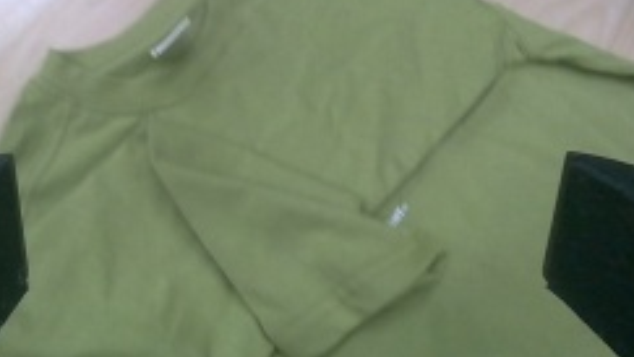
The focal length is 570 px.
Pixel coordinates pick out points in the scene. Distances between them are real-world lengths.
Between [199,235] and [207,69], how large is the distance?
0.100 metres

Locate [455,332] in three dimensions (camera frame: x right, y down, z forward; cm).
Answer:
(6.6, 7.4, 29.6)

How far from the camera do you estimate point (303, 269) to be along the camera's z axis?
0.944 ft

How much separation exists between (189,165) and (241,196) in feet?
0.111

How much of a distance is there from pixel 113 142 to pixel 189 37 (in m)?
0.078

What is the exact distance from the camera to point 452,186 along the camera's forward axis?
324mm

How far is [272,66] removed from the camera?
331 millimetres

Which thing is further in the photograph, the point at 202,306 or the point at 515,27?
the point at 515,27

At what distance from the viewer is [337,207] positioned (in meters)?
0.303

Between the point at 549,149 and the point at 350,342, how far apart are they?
0.158 m

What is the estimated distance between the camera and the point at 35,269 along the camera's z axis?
0.273 m

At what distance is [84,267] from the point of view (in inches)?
10.90

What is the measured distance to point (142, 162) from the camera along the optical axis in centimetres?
30.1

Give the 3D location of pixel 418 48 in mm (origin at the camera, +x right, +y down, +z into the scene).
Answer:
(60, -79, 348)

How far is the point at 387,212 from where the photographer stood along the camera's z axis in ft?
1.027

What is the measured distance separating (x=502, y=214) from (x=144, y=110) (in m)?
0.203

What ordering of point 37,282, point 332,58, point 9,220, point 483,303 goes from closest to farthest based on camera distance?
point 9,220 → point 37,282 → point 483,303 → point 332,58

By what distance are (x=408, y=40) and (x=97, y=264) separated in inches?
8.70

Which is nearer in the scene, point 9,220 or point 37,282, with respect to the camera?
point 9,220

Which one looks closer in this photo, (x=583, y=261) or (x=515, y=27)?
(x=583, y=261)

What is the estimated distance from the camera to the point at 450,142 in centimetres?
33.3

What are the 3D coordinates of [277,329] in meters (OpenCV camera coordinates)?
(-0.020, 0.072, 0.278)

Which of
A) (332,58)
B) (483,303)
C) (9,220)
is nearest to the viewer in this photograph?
(9,220)
